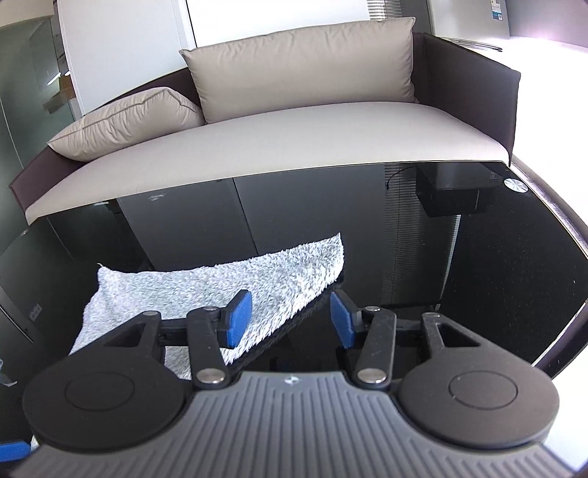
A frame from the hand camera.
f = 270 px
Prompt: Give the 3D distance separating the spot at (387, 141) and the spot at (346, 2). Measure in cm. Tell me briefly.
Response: About 99.0 centimetres.

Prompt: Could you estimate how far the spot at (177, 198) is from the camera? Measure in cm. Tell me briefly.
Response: 41.2 centimetres or so.

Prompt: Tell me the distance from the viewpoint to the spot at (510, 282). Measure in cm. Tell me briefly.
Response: The spot at (510, 282) sits about 17.2 centimetres away.

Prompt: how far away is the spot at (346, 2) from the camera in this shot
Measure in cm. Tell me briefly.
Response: Roughly 93.8 centimetres from the viewpoint.

